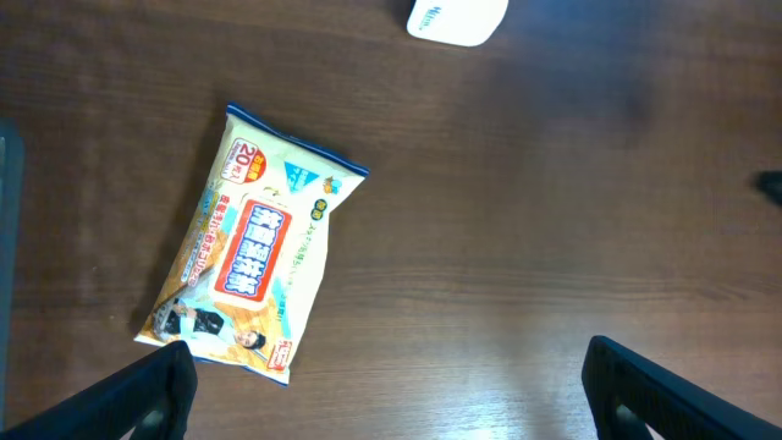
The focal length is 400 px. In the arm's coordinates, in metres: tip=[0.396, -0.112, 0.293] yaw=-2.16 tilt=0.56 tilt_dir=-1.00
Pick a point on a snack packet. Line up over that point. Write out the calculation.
Snack packet: at (246, 275)
Spot straight below the gripper: (315, 271)
Offset right in the image ≈ -0.060 m
Offset up in the image ≈ -0.003 m
Image right, in the arm's axes = (cos(yaw), sin(yaw)) = (cos(-2.16), sin(-2.16)) = (-0.556, -0.831)
Image up, in the arm's axes = (-sin(yaw), cos(yaw)) = (0.831, -0.556)
Move = offset right * image right + offset up * image up = -0.060 * (-0.556, -0.831) + (-0.003) * (0.831, -0.556) = (0.031, 0.052) m
Target = tip + move = (0.396, -0.112) + (0.031, 0.052) = (0.427, -0.060) m
Length of the move = sqrt(0.031^2 + 0.052^2) = 0.061 m
Lined up to begin with (within 0.02 m)? 0.061 >= 0.02, so no
